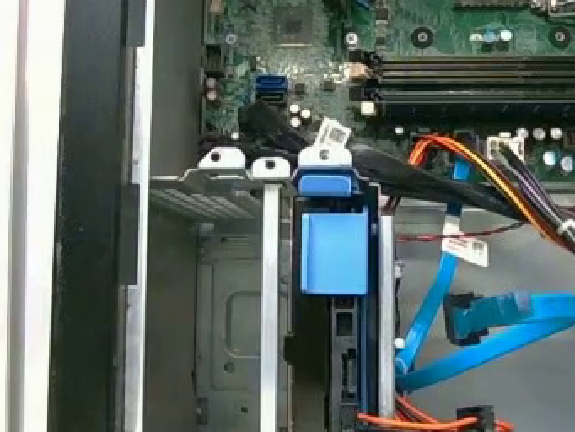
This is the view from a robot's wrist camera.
### Identify the one closer to the camera: the disk at (329, 318) or the spot at (440, 113).
[A] the disk at (329, 318)
[B] the spot at (440, 113)
A

### Estimate the distance from the camera to the metal drive cage at (270, 360).
[A] 10.5 cm
[B] 21.9 cm
[C] 5.0 cm
[D] 2.4 cm
B

### Work out which of the spot at (90, 80) and the spot at (408, 110) is closer to the camera.
[A] the spot at (408, 110)
[B] the spot at (90, 80)
B

### If I'm looking through this camera, how far away is the spot at (486, 307)?
[A] 13.5 cm
[B] 25.8 cm
B

### Answer this for the image: the spot at (166, 193) closer to the camera than the spot at (341, 356)?
[A] No
[B] Yes
A

### How much distance separates the camera from the spot at (176, 2)?
[A] 187.8 cm
[B] 56.7 cm
[C] 103.2 cm
[D] 31.2 cm
D

### Judging from the image, how far is the spot at (176, 2) from the disk at (329, 318)?
[A] 17.2 cm
[B] 11.1 cm
[C] 7.2 cm
A

